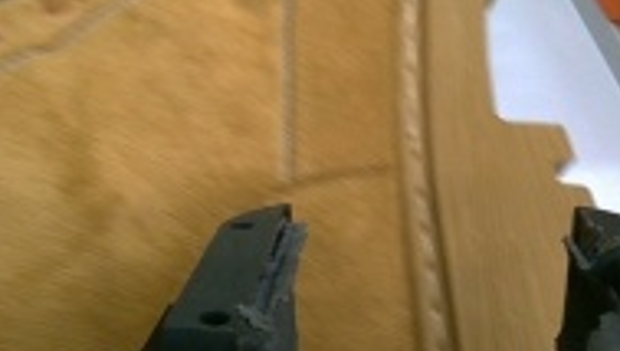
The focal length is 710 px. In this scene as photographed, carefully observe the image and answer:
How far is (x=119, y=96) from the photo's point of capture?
0.476ft

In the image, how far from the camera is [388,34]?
0.165 metres

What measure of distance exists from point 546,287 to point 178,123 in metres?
0.079

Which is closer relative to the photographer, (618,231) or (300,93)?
(618,231)

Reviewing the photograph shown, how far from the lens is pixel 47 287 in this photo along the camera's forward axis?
11.8 centimetres

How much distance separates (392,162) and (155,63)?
0.052 metres

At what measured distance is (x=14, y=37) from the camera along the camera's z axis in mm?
148

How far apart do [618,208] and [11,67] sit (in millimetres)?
218

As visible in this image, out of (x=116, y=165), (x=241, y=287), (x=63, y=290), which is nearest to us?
(x=241, y=287)

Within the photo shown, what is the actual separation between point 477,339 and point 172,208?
0.199 ft

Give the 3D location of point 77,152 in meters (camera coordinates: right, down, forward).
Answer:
(-0.043, -0.004, 0.137)

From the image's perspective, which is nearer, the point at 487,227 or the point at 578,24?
the point at 487,227

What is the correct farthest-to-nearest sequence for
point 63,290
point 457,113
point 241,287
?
point 457,113
point 63,290
point 241,287

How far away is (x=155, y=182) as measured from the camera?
13.8 cm

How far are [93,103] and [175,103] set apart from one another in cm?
1.5

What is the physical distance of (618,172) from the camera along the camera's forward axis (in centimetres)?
27.9

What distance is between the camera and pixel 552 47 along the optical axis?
0.317 meters

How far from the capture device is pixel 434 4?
0.562ft

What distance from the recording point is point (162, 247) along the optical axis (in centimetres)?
12.2

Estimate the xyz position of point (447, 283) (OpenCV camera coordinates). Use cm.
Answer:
(2.7, 2.1, 13.7)

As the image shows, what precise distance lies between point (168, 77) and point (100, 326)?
5.9 cm

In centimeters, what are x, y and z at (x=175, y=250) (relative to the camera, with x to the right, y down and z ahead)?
(-2.2, 1.3, 12.2)

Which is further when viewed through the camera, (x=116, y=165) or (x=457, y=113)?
(x=457, y=113)
